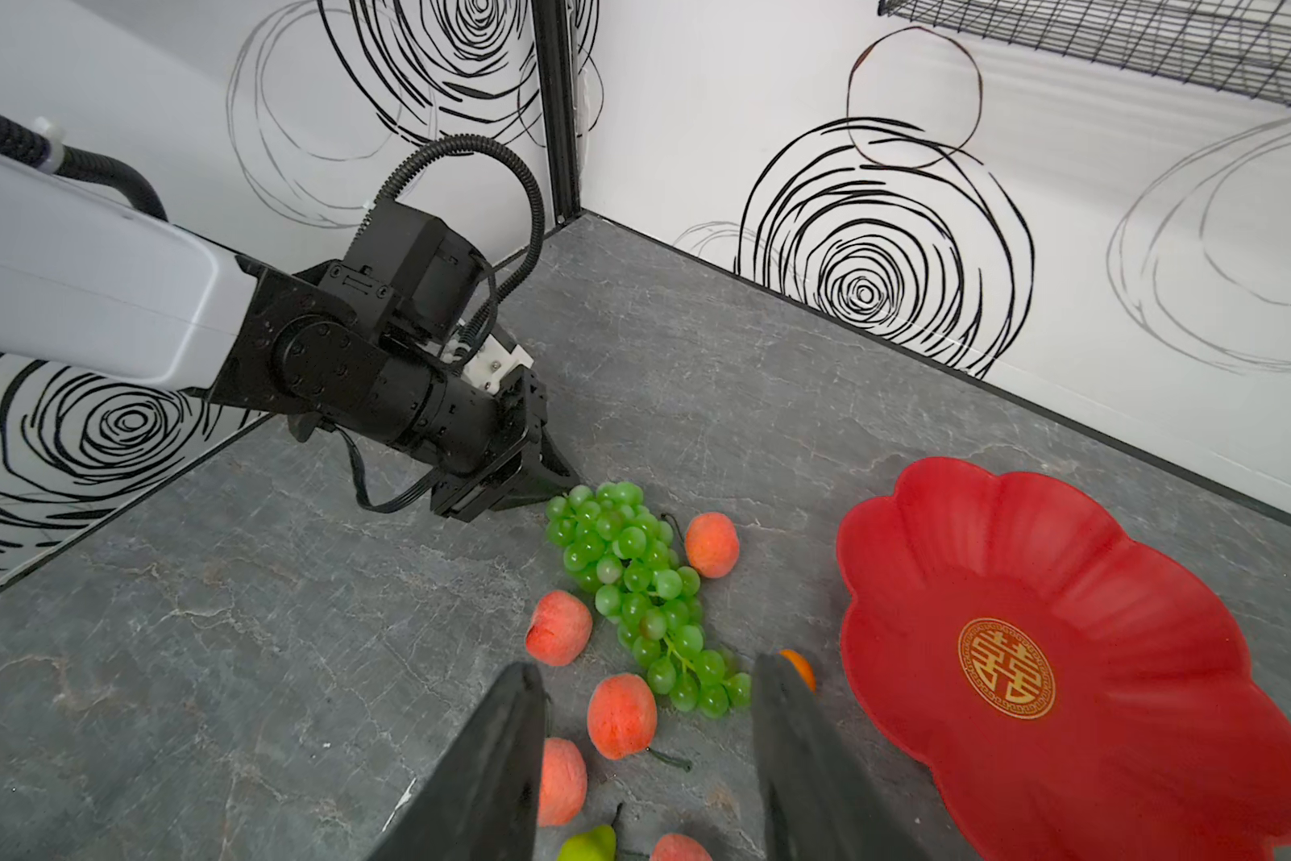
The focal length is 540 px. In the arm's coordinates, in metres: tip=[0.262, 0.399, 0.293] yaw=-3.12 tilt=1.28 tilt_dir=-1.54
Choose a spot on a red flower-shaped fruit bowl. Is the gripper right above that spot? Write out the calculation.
Red flower-shaped fruit bowl: pixel (1102, 563)
Spot straight below the gripper: below the image
Offset right in the image ≈ 0.328 m
Offset up in the image ≈ 0.158 m
Image right, in the arm's axes = (cos(yaw), sin(yaw)) = (cos(-3.12), sin(-3.12)) = (-1.000, -0.022)
Image up, in the arm's axes = (-sin(yaw), cos(yaw)) = (0.022, -1.000)
Move = offset right × image right + offset up × image up = 0.328 × (-1.000, -0.022) + 0.158 × (0.022, -1.000) = (-0.325, -0.165) m
Target = tip + move = (0.262, 0.399) + (-0.325, -0.165) = (-0.063, 0.234) m
Distance to move = √((-0.325)² + (-0.165)²) = 0.364 m
Lined up (within 0.02 m)? 0.364 ≥ 0.02, so no
